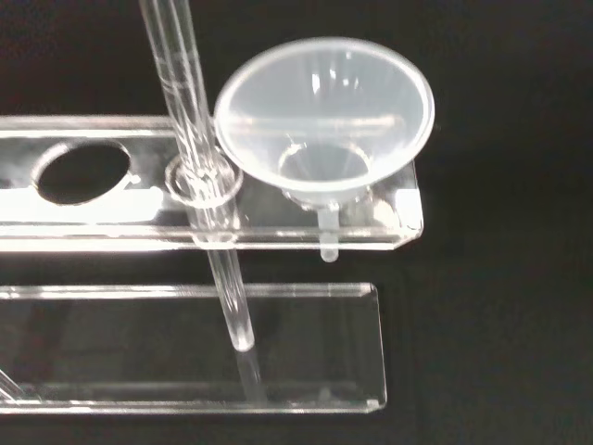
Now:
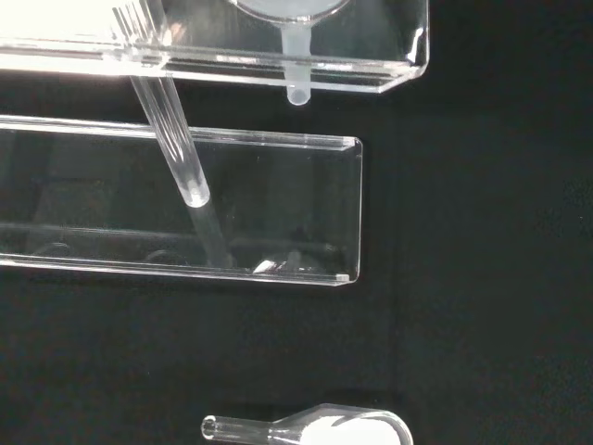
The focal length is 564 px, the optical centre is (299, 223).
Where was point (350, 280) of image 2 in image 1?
[380, 405]
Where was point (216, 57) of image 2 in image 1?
[270, 233]
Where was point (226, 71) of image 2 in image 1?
[277, 242]
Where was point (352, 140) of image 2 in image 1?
[368, 286]
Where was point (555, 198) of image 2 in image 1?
[546, 325]
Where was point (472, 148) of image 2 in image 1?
[468, 287]
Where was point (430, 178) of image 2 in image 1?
[437, 314]
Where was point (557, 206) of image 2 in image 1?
[549, 331]
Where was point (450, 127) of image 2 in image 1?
[448, 270]
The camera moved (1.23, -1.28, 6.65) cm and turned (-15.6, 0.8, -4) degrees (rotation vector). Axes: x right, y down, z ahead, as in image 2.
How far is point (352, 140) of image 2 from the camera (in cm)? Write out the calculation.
In image 1: (368, 286)
Lens distortion: small
With the camera's turn undone = (368, 286) rotated by (15.6, -0.8, 4) degrees = (361, 136)
Parallax in x = 361 − 352 = 9 px, too small to triangulate
Depth by eye ≈ 36.4 cm
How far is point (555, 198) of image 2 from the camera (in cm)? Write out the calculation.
In image 1: (546, 325)
Lens distortion: small
With the camera's turn undone = (546, 325) rotated by (15.6, -0.8, 4) degrees = (531, 187)
Parallax in x = 531 − 555 = -24 px
Pixels from centre = 531 − 299 = 232 px
Depth = (focal length × move right − pixels from centre × move ahead) / parallax = (564 × 1.23 − 232 × 6.65) / (-24) = (693.72 − 1542.8) / (-24) = -849.08 / (-24) = 35.4 cm
